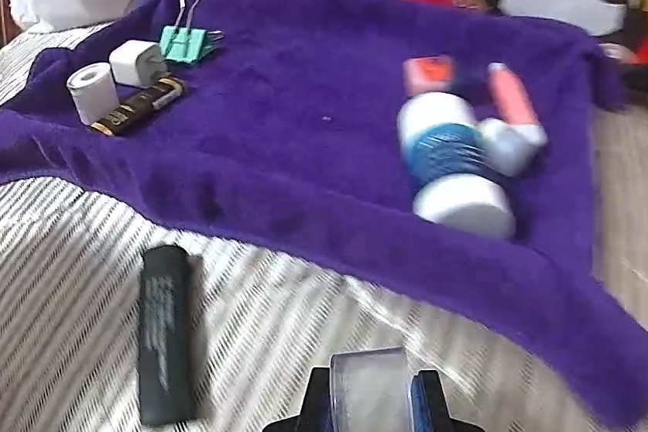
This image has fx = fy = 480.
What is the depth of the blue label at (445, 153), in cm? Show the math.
True size ≈ 3.2 cm
Edge pixels: (406, 162), (480, 146)
Size in the image = sqrt((480 - 406)^2 + (162 - 146)^2) = 76 px
Depth = focal length * true size / size in the image = 480 * 3.2 / 76 = 20.2 cm
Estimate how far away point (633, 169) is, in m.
0.25
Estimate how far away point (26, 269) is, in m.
0.19
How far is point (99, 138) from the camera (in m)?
0.20
